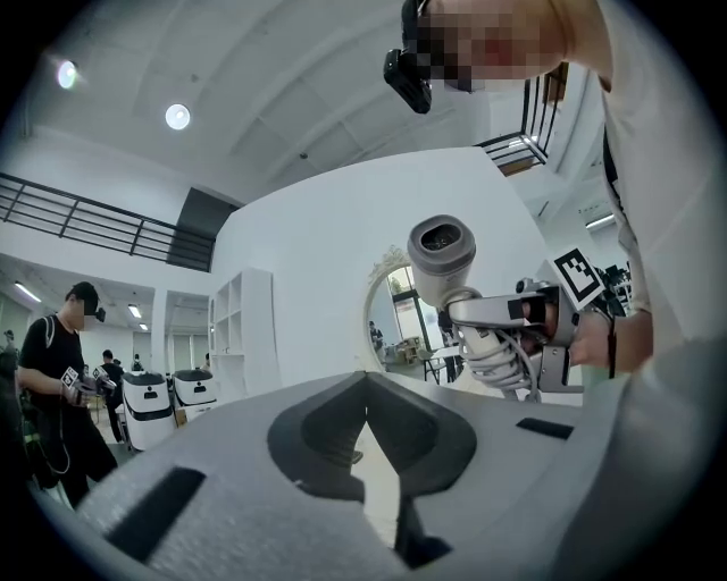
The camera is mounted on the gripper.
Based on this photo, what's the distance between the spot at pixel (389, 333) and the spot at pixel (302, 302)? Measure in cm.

Somewhere around 62.9 cm.

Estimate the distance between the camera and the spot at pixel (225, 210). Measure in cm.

The camera is 331.6 cm from the spot at pixel (225, 210).

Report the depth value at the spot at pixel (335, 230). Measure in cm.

That's 107.5 cm.

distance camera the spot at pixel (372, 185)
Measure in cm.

It's roughly 98.9 cm from the lens.

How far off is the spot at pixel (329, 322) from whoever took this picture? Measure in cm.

It's about 97.8 cm away.

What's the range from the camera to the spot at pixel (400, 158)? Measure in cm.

Somewhere near 91.8 cm.

